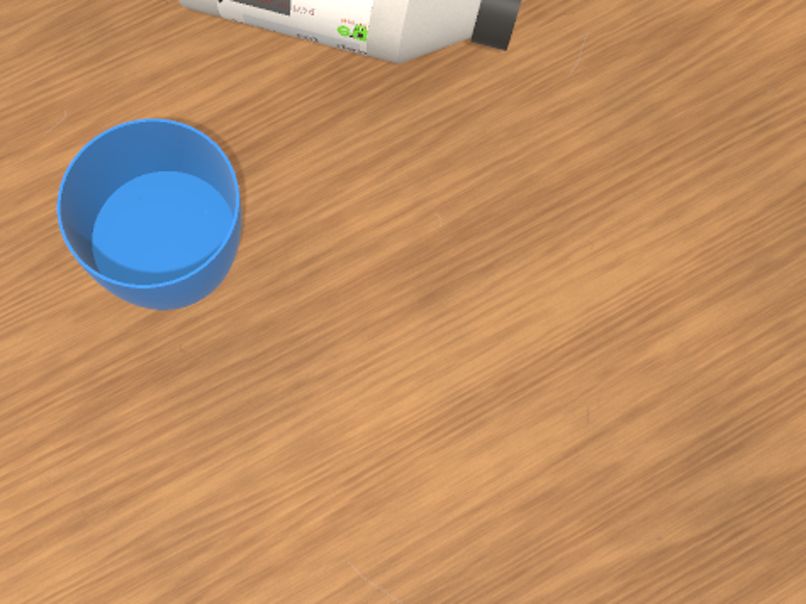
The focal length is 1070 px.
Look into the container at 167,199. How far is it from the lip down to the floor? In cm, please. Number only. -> 3.4
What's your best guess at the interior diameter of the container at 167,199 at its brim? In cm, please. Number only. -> 5.6
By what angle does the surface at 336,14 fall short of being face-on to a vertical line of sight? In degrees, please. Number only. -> 68
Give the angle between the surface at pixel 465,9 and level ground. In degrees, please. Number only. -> 57
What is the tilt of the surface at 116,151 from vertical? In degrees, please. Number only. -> 3
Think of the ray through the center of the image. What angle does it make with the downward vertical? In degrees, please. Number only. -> 17
